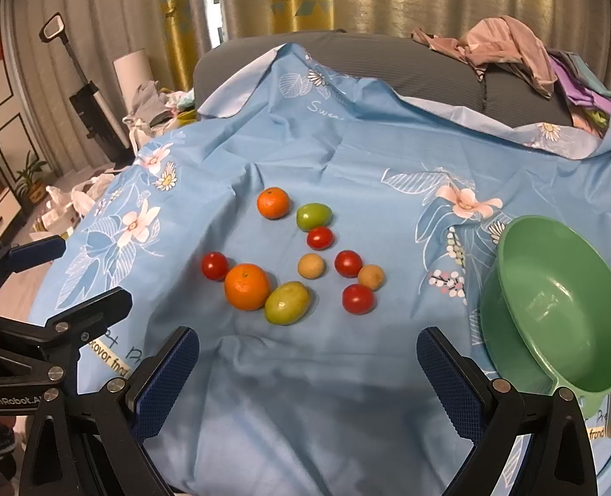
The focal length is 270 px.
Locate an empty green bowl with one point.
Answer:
(558, 301)

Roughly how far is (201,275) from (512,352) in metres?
0.303

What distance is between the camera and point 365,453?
15.5cm

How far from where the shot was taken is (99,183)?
585 millimetres

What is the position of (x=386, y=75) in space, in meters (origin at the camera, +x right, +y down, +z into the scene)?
(0.179, -0.387, 0.492)

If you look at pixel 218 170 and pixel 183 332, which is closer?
pixel 183 332

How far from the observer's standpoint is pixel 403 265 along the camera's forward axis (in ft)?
0.915

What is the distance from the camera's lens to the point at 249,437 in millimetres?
165

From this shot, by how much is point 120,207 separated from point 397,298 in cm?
44.6

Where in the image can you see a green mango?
(286, 302)

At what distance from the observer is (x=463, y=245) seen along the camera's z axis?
261 mm

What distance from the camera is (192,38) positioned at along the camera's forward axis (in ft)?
2.561

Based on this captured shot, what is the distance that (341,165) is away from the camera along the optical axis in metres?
0.362

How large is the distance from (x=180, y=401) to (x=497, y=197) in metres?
0.457

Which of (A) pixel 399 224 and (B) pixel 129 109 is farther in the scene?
(B) pixel 129 109

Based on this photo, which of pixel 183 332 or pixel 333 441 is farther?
pixel 333 441

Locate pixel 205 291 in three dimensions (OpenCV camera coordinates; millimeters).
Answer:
(-106, 46, 268)

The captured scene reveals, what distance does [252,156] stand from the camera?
1.443 ft

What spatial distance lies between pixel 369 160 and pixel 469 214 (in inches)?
7.34
